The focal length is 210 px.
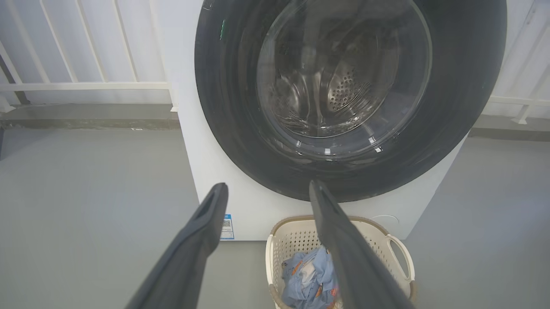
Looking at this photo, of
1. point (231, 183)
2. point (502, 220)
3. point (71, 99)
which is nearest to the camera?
point (231, 183)

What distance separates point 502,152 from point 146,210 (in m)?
1.695

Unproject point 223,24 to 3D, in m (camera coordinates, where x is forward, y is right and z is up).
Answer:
(0.296, -0.069, 0.173)

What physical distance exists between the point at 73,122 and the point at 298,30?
1.254 m

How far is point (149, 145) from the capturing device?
3.293ft

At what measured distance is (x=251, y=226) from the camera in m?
0.544

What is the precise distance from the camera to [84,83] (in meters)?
1.024

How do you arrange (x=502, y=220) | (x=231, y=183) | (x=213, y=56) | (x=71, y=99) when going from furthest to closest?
(x=71, y=99), (x=502, y=220), (x=231, y=183), (x=213, y=56)

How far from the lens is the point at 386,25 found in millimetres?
343

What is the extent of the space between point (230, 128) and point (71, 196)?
0.723 metres

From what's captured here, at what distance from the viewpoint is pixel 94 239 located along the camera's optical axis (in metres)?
0.583

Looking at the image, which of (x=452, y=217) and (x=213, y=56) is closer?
(x=213, y=56)

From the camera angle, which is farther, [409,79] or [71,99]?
[71,99]

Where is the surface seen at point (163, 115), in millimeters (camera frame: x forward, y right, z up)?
(1133, -582, 177)

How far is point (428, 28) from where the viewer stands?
0.319 meters

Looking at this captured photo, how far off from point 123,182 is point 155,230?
0.974 ft

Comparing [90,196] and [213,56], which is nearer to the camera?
[213,56]

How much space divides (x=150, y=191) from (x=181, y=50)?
0.592m

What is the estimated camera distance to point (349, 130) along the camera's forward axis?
1.489 feet

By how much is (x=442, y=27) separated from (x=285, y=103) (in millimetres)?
273

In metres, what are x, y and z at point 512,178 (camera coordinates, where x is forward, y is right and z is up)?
(0.904, 1.075, -0.133)

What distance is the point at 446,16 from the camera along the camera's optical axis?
0.295 meters

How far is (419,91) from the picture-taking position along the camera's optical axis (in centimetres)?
37.8
